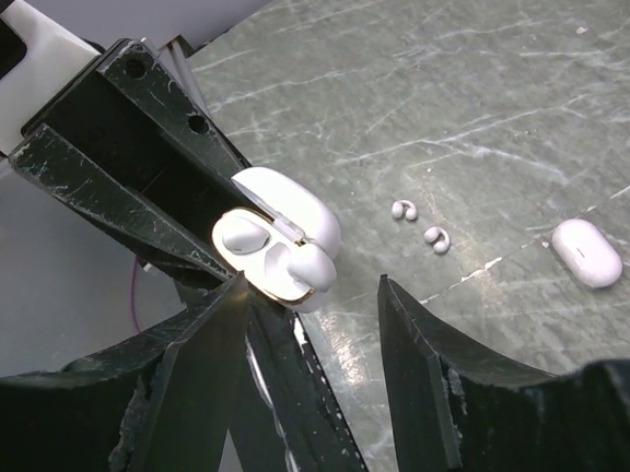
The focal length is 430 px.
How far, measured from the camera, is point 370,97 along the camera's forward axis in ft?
1.75

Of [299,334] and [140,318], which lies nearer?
[299,334]

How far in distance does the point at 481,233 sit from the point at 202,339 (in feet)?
1.28

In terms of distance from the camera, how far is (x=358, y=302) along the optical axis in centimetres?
45.6

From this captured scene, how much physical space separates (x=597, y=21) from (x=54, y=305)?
762 mm

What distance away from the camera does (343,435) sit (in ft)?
1.37

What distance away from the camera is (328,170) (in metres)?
0.52

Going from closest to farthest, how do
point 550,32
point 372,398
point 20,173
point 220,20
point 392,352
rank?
1. point 392,352
2. point 20,173
3. point 372,398
4. point 550,32
5. point 220,20

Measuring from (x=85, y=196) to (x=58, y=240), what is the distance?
1.751 feet

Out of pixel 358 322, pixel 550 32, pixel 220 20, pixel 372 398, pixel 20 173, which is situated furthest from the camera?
pixel 220 20

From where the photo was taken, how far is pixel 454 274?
43.1cm

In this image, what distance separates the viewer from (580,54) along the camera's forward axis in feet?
1.51

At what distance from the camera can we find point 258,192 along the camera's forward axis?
0.540ft

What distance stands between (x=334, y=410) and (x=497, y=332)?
0.18m

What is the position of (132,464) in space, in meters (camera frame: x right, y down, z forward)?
(-0.028, 0.036, 0.067)

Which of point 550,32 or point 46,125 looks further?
point 550,32

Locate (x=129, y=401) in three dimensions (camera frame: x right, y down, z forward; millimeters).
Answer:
(-27, 24, 63)

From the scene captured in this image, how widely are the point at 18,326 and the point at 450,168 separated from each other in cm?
60.9

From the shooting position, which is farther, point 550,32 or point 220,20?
point 220,20

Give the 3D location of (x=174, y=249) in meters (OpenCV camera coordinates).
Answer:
(-0.058, 0.006, 0.180)

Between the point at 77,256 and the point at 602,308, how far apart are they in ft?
2.09

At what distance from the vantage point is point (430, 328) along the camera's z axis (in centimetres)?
9.6

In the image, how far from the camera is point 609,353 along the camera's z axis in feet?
1.20
